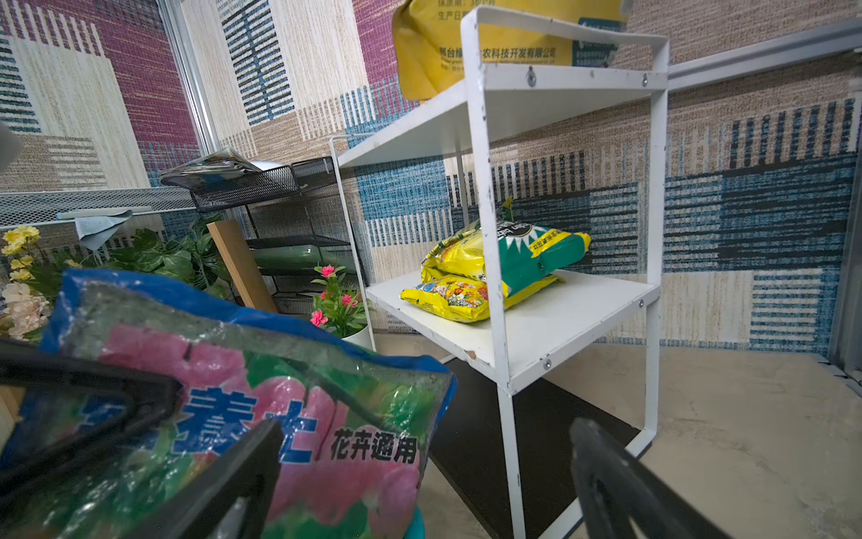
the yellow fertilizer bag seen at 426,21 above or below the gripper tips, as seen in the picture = above
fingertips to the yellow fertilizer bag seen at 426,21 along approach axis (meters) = 0.175
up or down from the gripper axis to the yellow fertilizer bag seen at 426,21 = up
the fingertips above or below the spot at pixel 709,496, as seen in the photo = above
